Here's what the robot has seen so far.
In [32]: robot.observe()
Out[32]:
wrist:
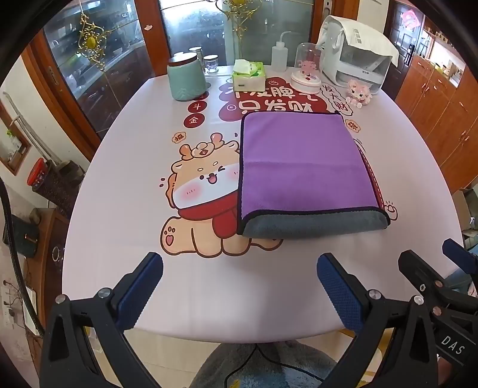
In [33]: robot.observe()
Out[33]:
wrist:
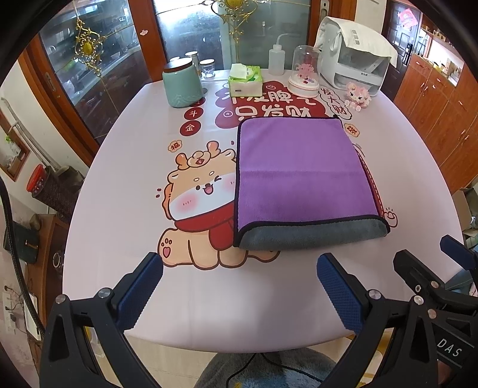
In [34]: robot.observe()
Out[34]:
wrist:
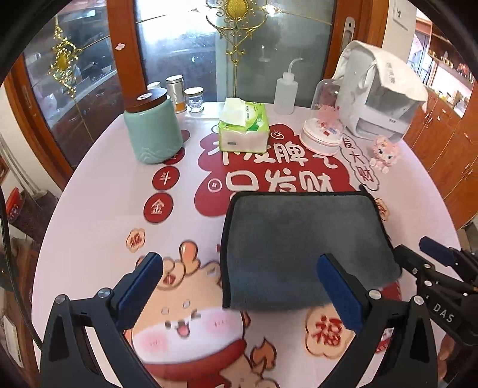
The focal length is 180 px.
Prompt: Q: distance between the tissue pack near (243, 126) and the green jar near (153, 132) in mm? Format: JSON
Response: {"estimate_mm": 173}

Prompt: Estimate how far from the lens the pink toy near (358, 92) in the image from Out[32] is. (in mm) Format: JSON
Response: {"estimate_mm": 424}

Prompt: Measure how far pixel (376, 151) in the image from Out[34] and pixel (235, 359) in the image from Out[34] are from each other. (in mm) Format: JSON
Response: {"estimate_mm": 520}

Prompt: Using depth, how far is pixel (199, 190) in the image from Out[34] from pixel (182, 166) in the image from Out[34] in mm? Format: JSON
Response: {"estimate_mm": 73}

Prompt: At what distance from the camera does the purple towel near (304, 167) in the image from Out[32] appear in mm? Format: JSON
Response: {"estimate_mm": 343}

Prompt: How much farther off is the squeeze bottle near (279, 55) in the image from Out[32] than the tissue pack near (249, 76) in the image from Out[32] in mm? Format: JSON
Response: {"estimate_mm": 70}

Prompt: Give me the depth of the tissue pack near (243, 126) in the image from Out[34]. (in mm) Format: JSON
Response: {"estimate_mm": 334}

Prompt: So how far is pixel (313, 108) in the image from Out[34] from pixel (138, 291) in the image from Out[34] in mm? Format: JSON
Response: {"estimate_mm": 433}

